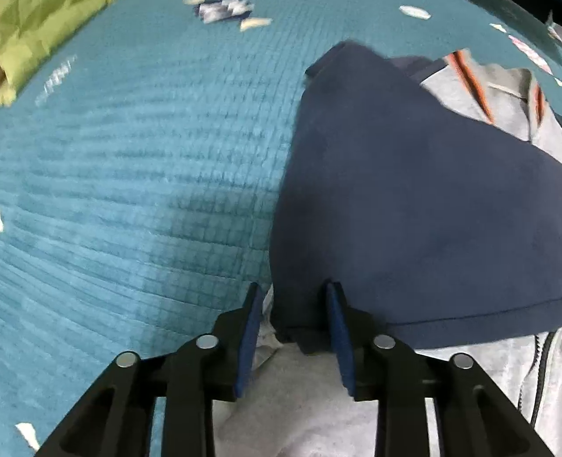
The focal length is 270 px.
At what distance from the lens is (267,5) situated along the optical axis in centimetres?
24.6

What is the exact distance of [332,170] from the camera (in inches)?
5.48

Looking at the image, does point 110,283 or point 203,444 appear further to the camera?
point 110,283

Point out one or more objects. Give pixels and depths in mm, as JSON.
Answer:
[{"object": "teal quilted bed", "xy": [119, 160], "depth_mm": 176}]

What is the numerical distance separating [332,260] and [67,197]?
8.19 inches

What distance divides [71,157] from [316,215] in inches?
8.70

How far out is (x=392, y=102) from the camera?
0.513 ft

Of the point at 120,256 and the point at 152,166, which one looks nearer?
the point at 120,256

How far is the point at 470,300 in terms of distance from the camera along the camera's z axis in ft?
0.405

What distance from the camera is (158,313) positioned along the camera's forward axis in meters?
0.139

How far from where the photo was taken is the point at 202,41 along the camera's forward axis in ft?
0.734

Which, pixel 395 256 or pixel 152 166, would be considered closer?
pixel 395 256

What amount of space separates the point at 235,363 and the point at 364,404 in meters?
0.083

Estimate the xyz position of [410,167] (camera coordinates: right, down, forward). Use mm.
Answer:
(76, -35, 142)

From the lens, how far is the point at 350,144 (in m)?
0.144

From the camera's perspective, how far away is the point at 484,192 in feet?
0.464

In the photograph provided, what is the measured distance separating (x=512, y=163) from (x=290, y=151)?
17.4cm

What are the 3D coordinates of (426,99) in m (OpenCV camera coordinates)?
(0.104, -0.093, 0.158)
